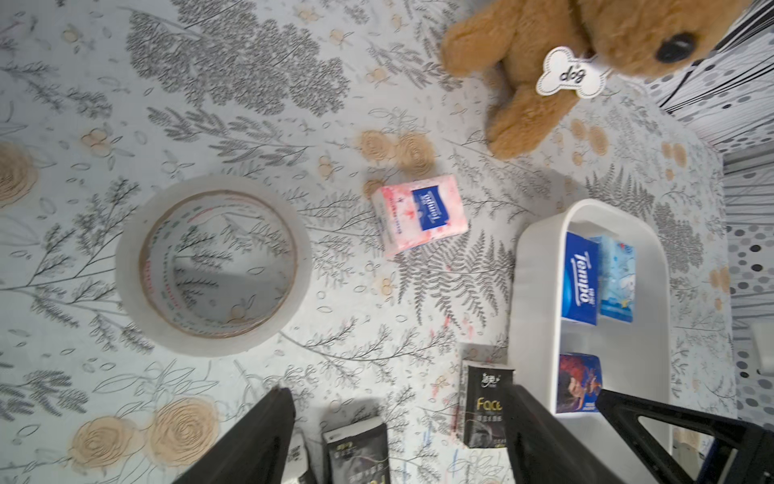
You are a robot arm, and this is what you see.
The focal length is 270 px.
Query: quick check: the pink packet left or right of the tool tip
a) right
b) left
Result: a)
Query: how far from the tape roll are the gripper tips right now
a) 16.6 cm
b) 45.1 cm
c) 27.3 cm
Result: a)
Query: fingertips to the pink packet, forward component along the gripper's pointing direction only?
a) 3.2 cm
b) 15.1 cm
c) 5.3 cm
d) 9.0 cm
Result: b)
